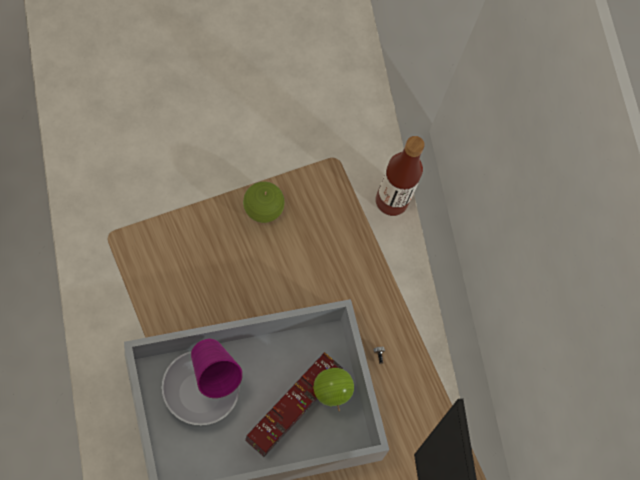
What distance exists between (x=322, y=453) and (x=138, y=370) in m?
0.33

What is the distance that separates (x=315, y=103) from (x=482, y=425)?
1102 mm

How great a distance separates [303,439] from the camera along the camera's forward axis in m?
2.28

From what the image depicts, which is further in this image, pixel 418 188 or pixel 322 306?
pixel 418 188

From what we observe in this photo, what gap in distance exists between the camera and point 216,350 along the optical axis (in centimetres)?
221.2

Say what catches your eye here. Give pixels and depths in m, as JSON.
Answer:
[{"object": "box", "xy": [288, 408], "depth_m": 2.260}]

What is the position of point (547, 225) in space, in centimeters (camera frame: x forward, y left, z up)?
(277.0, -45.5, 2.9)

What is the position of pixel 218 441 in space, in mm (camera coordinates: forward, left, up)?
(2264, 166, -329)

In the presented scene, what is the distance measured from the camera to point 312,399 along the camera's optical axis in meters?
2.27

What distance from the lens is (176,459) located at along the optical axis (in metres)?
2.25

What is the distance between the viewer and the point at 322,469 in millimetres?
2240

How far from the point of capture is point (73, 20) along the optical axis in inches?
99.41

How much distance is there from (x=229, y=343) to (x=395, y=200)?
14.86 inches

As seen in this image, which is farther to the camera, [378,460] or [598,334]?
[598,334]

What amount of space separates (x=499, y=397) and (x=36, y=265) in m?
1.14

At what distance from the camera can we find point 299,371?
7.625 ft

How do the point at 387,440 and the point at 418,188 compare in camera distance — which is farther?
the point at 418,188

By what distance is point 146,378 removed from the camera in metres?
2.29
